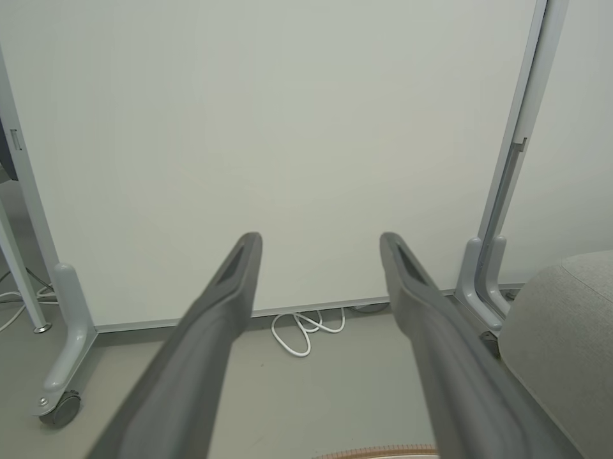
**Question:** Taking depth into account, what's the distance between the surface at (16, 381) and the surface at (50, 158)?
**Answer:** ~49.8 cm

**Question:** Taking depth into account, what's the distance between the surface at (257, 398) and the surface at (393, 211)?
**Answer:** ~50.0 cm

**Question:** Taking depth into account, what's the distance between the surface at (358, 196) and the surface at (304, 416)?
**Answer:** ~46.5 cm

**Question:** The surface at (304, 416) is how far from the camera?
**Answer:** ~61.7 cm

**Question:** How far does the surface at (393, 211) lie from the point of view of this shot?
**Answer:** ~71.7 cm

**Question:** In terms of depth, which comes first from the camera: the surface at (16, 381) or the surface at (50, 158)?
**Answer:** the surface at (50, 158)

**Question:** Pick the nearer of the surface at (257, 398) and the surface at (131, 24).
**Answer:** the surface at (131, 24)

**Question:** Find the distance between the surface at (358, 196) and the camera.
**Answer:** ~68.7 cm

